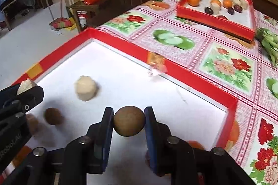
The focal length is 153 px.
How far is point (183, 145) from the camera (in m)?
0.07
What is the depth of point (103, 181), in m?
0.12
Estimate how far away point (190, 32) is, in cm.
29.3
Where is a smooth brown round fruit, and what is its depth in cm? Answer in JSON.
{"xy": [129, 121], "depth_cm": 10.1}
